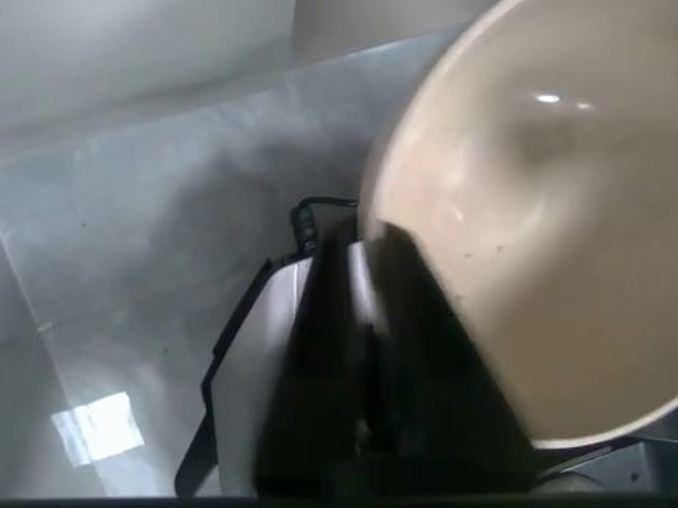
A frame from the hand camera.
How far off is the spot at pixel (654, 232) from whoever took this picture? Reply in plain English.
Looking through the camera, the spot at pixel (654, 232) is about 174 millimeters away.
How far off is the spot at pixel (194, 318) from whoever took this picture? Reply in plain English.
Looking through the camera, the spot at pixel (194, 318) is about 698 millimeters away.
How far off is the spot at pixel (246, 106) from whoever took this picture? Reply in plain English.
Looking through the camera, the spot at pixel (246, 106) is about 658 millimeters away.
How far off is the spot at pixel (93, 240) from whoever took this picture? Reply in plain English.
Looking through the camera, the spot at pixel (93, 240) is about 659 millimeters away.
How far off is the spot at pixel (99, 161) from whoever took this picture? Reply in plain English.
Looking through the camera, the spot at pixel (99, 161) is about 641 millimeters away.
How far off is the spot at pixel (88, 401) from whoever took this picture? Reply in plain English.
Looking through the camera, the spot at pixel (88, 401) is about 694 millimeters away.
